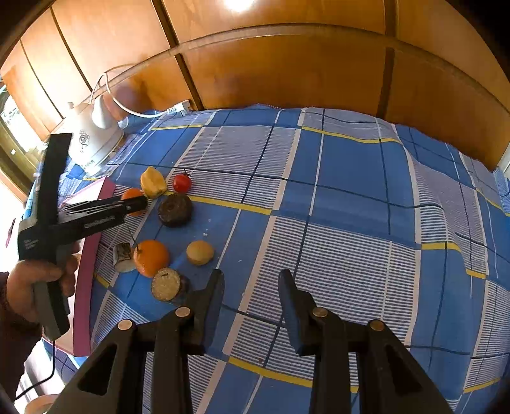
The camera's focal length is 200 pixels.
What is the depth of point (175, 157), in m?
0.30
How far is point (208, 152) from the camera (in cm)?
28.4
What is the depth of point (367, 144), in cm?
23.3
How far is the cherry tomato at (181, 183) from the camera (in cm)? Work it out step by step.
Real size ≈ 2.6 cm
Opposite edges: (173, 188), (190, 178)
Size in the image = √((190 - 173)² + (188 - 178)²) = 20 px
Distance from the camera = focal length · real size / size in the image = 200 · 2.6 / 20 = 26.0 cm
